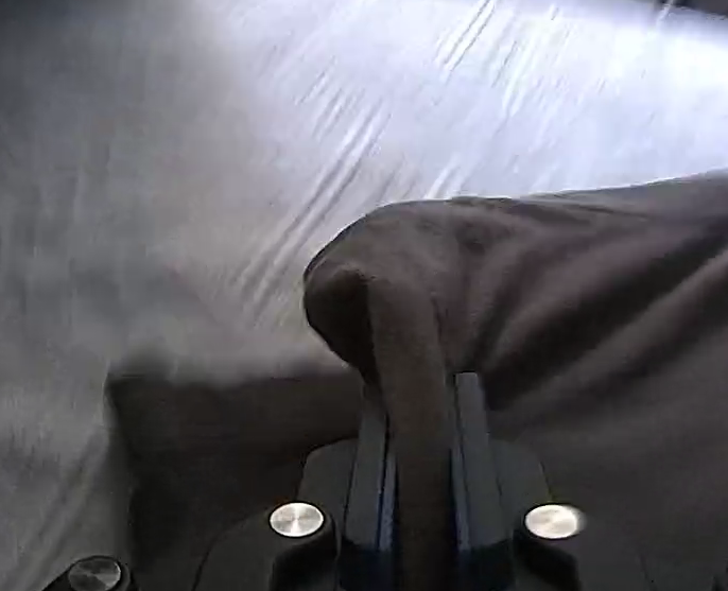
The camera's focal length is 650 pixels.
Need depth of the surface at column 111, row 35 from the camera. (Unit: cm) Approx. 21.2 centimetres
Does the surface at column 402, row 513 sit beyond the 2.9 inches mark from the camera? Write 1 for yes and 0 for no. 1
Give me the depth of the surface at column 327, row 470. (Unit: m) Approx. 0.097 metres
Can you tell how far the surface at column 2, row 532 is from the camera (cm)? Approx. 11.6 centimetres
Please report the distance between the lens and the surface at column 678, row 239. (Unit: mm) Approx. 172 millimetres
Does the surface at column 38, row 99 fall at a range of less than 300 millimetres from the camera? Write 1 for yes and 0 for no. 1
